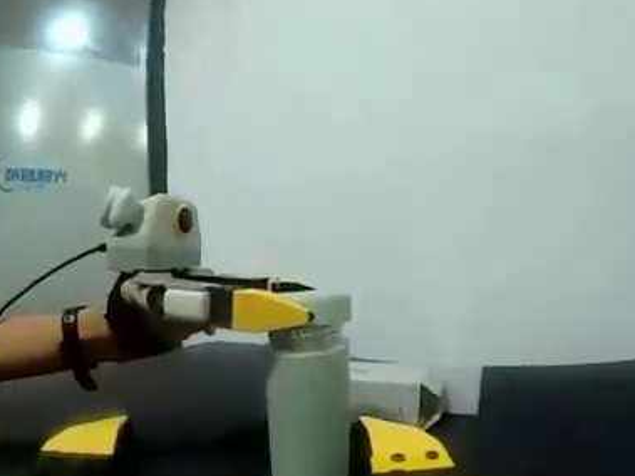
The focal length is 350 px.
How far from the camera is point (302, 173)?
0.779m

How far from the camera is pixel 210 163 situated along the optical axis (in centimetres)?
97.3

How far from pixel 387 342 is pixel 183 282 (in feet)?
1.679

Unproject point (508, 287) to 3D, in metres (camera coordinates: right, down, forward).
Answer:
(0.321, 0.075, 0.523)

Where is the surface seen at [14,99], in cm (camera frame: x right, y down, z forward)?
(-88.1, -44.9, 71.6)

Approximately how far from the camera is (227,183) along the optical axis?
0.933m

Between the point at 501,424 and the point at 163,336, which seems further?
the point at 501,424

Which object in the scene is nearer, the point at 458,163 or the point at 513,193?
the point at 513,193

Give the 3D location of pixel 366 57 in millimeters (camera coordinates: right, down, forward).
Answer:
(116, -375, 673)

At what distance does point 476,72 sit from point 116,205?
600 millimetres

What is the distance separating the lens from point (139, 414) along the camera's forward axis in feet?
1.374

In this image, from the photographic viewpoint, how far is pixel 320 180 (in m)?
0.752

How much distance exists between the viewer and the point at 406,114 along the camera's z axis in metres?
0.630

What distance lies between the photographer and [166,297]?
21.5cm

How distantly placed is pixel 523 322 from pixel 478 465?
314mm

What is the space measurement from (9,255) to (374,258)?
0.941m

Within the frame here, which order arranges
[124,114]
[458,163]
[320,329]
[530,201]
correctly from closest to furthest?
[320,329], [530,201], [458,163], [124,114]

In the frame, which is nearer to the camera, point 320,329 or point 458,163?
point 320,329

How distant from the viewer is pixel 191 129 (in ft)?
3.384

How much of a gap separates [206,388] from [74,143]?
0.863 m

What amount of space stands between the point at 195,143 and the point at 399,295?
75.8 centimetres

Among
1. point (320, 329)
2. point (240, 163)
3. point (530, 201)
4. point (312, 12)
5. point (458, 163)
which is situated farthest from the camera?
point (240, 163)

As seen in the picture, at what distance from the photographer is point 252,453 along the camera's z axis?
12.91 inches
